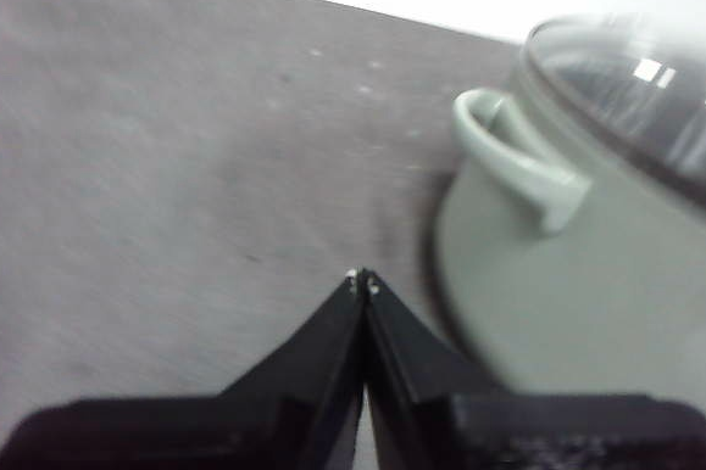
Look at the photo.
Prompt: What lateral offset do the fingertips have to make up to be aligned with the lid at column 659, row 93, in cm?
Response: Right 18.0 cm

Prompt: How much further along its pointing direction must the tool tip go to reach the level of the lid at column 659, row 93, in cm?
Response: 22.0 cm

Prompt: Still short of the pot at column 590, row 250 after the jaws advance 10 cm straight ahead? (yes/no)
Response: No

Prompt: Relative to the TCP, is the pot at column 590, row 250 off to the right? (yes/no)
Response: Yes

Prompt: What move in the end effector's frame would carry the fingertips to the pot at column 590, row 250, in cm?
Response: Right 8.7 cm, down 2.8 cm and forward 7.4 cm

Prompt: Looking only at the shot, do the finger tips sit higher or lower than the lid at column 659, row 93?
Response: Lower

